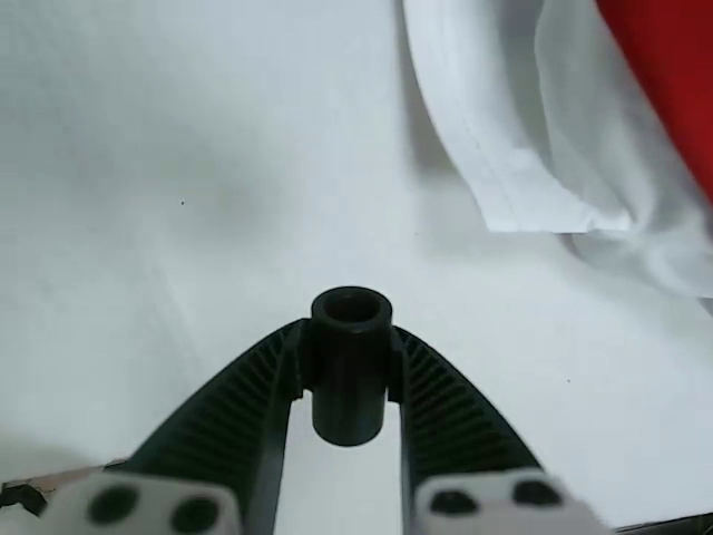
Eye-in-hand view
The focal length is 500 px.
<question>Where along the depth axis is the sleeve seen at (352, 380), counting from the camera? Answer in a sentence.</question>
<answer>The sleeve seen at (352, 380) appears at a camera distance of 13.2 centimeters.</answer>
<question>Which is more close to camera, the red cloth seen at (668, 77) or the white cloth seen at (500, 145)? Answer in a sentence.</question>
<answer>Measured from the camera, the closer of the red cloth seen at (668, 77) and the white cloth seen at (500, 145) is the red cloth.</answer>
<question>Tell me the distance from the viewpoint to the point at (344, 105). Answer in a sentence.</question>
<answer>The point at (344, 105) is at a depth of 17.6 centimeters.</answer>
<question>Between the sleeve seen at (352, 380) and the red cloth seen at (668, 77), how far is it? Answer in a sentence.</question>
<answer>From the red cloth seen at (668, 77) to the sleeve seen at (352, 380) it is 11.3 centimeters.</answer>
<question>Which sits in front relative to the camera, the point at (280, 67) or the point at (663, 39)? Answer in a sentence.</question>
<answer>Comparing the point at (280, 67) with the point at (663, 39), the nearer to the camera is the point at (663, 39).</answer>
